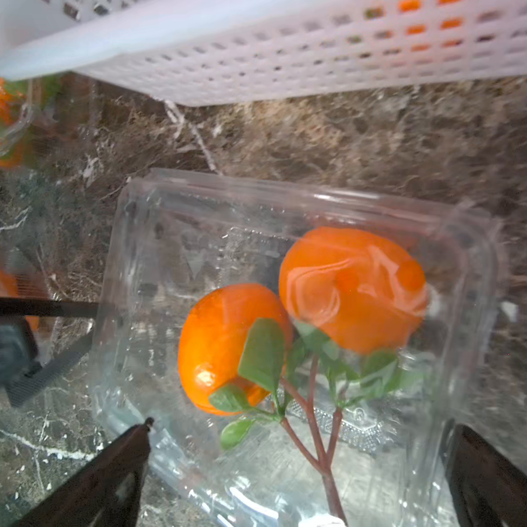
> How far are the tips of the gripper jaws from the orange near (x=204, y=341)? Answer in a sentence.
The straight-line distance between the gripper tips and the orange near (x=204, y=341) is 5.9 centimetres.
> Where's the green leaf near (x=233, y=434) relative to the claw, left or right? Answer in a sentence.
To center on the green leaf near (x=233, y=434), the arm must translate left.
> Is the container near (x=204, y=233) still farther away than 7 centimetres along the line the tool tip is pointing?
Yes.
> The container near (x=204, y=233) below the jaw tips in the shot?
No.
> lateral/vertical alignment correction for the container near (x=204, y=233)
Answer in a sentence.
To line the gripper up with the container near (x=204, y=233), it should move 7.0 centimetres to the left and 1.2 centimetres up.
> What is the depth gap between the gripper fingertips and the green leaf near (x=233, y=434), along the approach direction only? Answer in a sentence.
The approach depth from the fingertips to the green leaf near (x=233, y=434) is about 3.7 centimetres.
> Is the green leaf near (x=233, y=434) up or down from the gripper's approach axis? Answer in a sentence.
In the gripper's frame, the vertical direction toward the green leaf near (x=233, y=434) is down.
